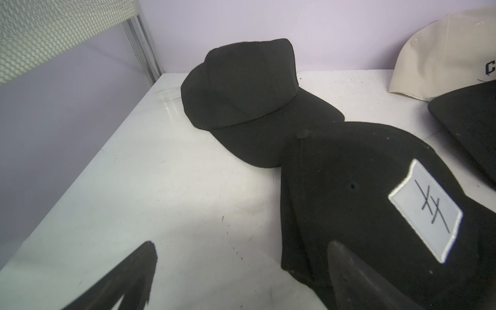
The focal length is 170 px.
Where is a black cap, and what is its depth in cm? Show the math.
Position in the image: (245, 100)
Opposite edges: (215, 48), (285, 144)
Apparent span = √((285 − 215)² + (144 − 48)²) = 119 px
True span ≈ 16.1 cm
Distance = focal length × true span / apparent span = 170 × 16.1 / 119 = 23.0 cm
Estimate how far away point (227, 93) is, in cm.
23.2
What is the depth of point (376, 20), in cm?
32.1
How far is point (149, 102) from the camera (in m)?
0.348
